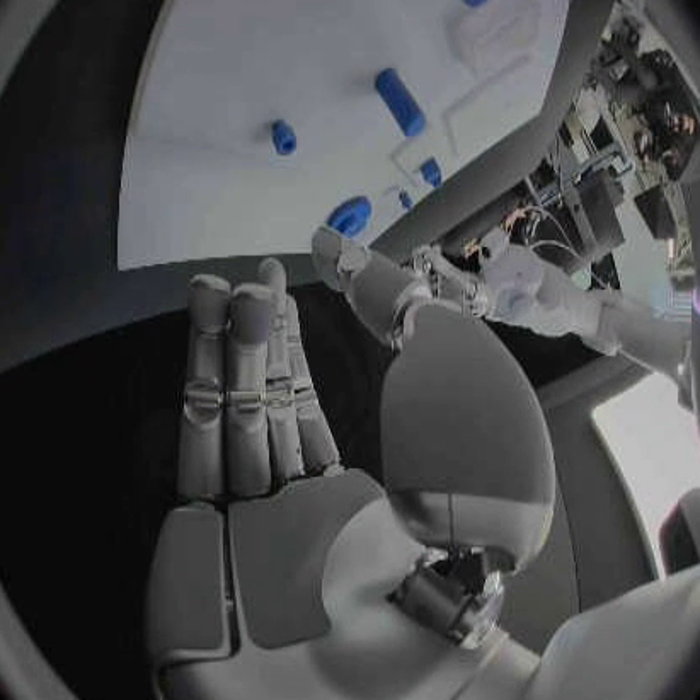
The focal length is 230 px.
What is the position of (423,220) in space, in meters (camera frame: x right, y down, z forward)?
(0.166, -0.232, 0.466)

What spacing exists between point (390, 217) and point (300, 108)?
27.6 cm

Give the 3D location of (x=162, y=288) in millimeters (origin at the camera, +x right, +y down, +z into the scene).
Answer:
(-197, -50, 188)

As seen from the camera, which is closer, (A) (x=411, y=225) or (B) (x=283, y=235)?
(B) (x=283, y=235)

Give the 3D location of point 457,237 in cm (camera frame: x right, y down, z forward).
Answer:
(71.3, -58.9, 134.4)

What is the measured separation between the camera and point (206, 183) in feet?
0.394

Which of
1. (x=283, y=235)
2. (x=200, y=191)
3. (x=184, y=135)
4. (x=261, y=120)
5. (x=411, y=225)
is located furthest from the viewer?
(x=411, y=225)

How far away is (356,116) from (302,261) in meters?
0.228

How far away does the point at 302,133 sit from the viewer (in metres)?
0.123

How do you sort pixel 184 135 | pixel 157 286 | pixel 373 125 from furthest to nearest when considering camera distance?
1. pixel 157 286
2. pixel 373 125
3. pixel 184 135

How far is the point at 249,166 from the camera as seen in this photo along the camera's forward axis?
12.7cm

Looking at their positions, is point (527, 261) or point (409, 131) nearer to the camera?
point (409, 131)

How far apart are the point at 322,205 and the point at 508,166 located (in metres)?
0.454

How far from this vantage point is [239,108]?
3.26 inches

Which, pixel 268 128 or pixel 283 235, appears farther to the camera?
pixel 283 235

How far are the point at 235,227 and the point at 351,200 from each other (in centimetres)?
13.6

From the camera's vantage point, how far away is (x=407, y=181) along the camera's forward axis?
0.267 metres

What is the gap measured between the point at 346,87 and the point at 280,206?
0.113 m

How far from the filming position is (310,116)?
11.3cm

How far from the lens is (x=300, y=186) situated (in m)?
0.182

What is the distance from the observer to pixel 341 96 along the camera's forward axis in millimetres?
108

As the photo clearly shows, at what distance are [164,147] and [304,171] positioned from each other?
0.112 m

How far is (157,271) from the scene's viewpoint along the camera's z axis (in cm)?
16.4
